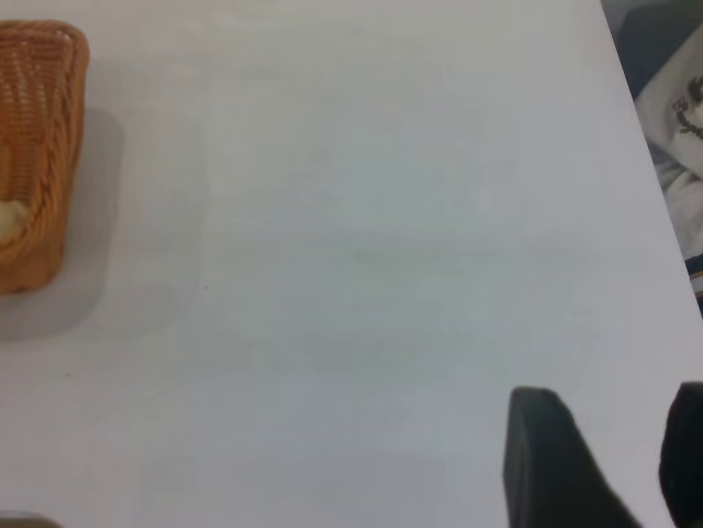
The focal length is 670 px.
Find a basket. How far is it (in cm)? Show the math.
Pixel: (45, 54)
Opposite edges: (44, 21), (44, 284)
Size in pixels = 284 - 21 = 263 px
Real size ≈ 18.2 cm
Distance from the camera = focal length × real size / size in pixels = 670 × 18.2 / 263 = 46.4 cm
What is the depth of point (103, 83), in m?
0.560
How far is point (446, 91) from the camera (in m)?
0.583
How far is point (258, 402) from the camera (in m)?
0.427
